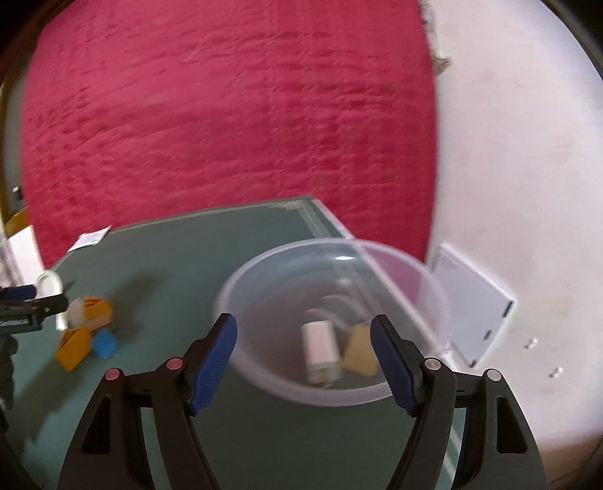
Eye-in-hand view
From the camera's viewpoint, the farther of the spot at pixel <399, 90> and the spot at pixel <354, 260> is the spot at pixel <399, 90>.
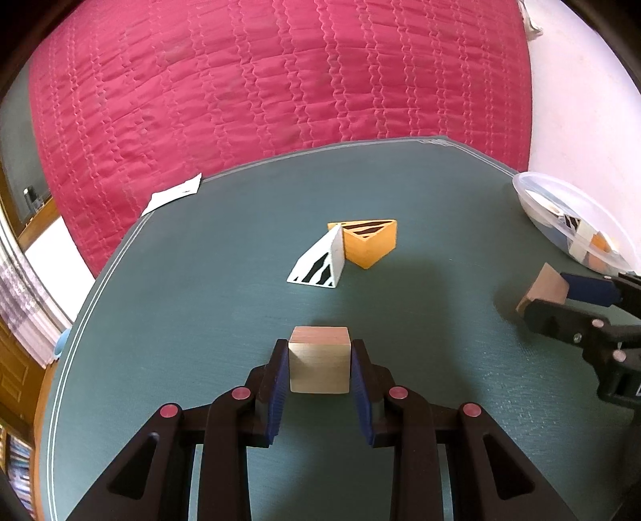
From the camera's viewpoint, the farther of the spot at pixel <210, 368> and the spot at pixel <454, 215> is the spot at pixel <454, 215>.
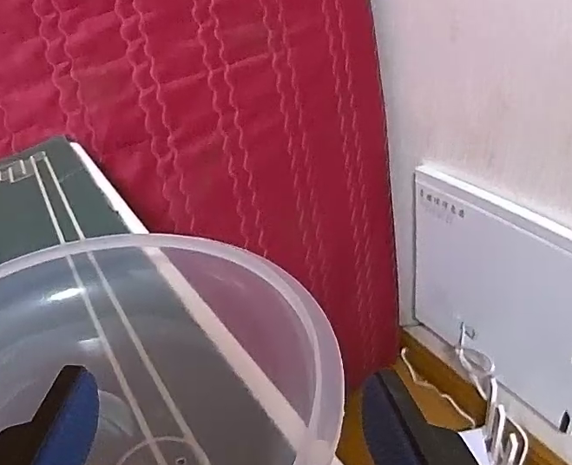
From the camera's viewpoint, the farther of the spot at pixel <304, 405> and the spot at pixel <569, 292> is the spot at pixel <569, 292>.
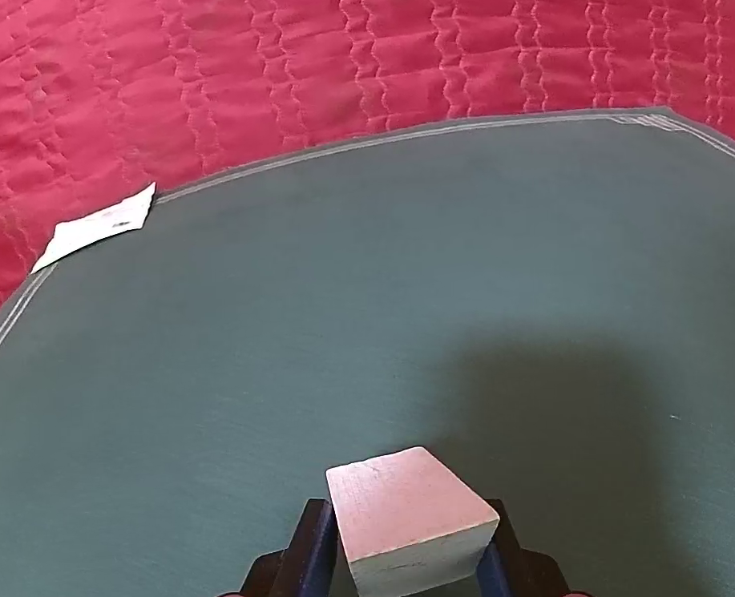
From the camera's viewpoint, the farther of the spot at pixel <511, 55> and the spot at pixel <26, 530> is the spot at pixel <511, 55>.
